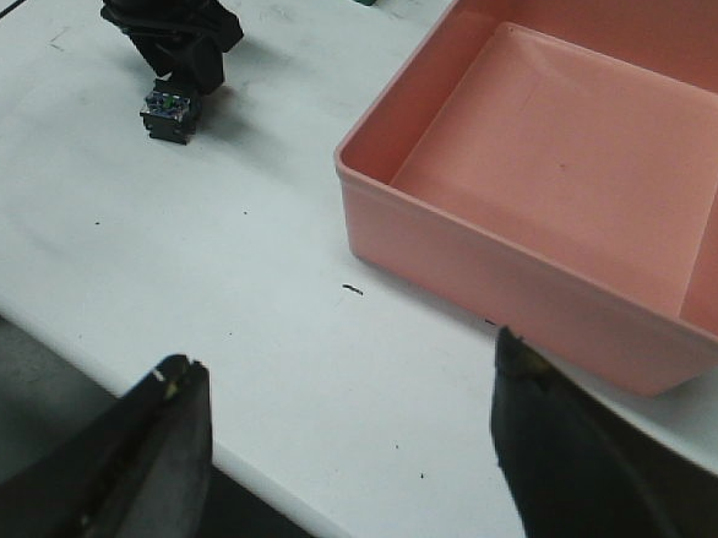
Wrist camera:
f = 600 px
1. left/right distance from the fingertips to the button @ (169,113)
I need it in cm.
Something like 13.4 centimetres to the left.
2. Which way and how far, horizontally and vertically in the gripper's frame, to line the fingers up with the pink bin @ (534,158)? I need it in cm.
You'd move 15.1 centimetres to the right and 4.4 centimetres down.
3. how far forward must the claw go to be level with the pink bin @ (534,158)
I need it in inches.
14.6 inches or so.
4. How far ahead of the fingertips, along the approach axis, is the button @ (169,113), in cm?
It's 37.0 centimetres.
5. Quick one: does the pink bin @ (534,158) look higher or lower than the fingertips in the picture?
In the picture, the pink bin @ (534,158) appears higher than the fingertips.
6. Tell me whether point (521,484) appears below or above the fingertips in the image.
Point (521,484) appears below the fingertips in the image.
